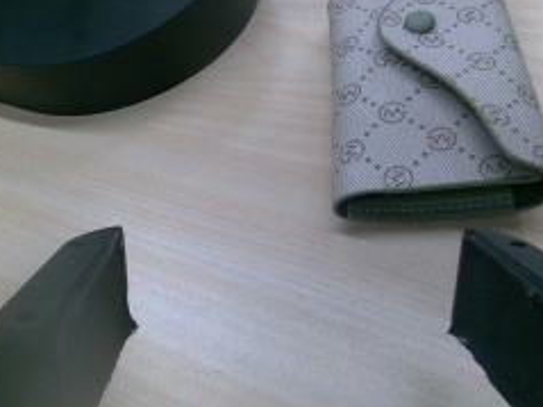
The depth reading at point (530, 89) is 157 millimetres.
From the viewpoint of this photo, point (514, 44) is 168 millimetres away.
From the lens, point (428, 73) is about 165 millimetres away.
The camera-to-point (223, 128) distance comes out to 200 millimetres.
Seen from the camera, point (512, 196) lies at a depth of 151 millimetres.
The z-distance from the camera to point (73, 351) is 68 millimetres.
